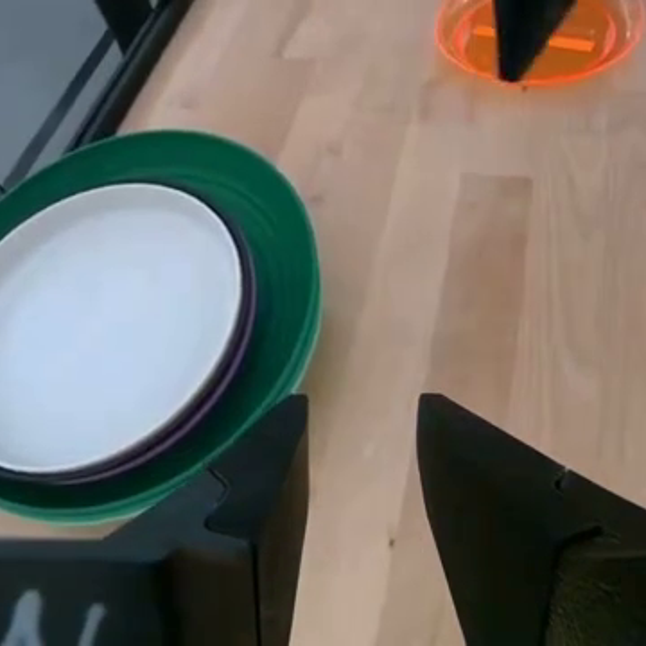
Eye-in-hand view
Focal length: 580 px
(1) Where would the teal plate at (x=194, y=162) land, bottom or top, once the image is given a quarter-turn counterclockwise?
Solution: bottom
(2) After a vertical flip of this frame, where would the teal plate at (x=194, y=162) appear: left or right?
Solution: left
